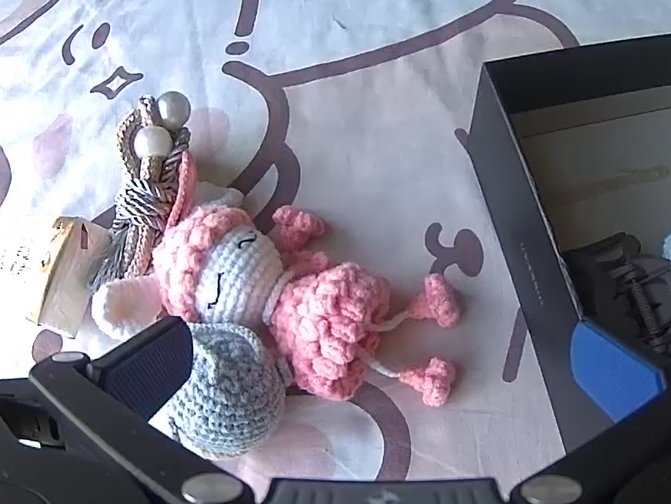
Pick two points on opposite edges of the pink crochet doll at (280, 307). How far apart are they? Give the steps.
Real size ≈ 13.7 cm
Edge pixels: (156, 246), (449, 390)
Apparent size = √((449 − 156)² + (390 − 246)²) = 326 px
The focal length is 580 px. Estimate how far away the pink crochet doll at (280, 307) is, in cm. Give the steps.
Depth = focal length × real size ÷ apparent size = 580 × 13.7 ÷ 326 = 24.4 cm
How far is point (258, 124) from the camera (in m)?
0.314
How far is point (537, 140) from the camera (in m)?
0.301
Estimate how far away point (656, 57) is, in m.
0.266
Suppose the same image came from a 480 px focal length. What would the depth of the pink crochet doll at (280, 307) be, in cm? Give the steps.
Depth = focal length × real size ÷ apparent size = 480 × 13.7 ÷ 326 = 20.2 cm
